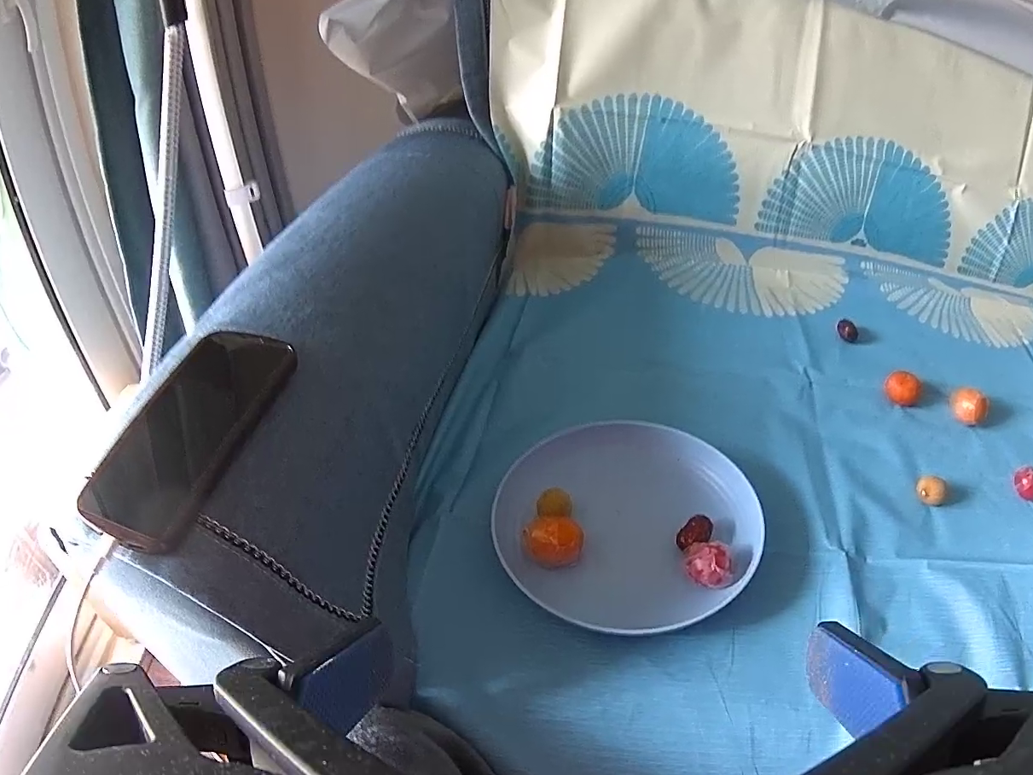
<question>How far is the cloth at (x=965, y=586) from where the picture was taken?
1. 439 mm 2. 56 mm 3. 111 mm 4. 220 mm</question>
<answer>1</answer>
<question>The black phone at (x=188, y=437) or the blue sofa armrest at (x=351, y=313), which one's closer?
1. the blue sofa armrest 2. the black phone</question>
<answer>2</answer>
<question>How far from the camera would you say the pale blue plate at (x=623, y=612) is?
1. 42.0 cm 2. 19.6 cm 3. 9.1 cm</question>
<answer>1</answer>
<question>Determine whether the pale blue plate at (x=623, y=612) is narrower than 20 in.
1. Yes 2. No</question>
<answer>1</answer>
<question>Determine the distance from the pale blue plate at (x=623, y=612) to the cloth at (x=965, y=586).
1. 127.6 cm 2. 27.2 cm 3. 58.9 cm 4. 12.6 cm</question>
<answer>2</answer>
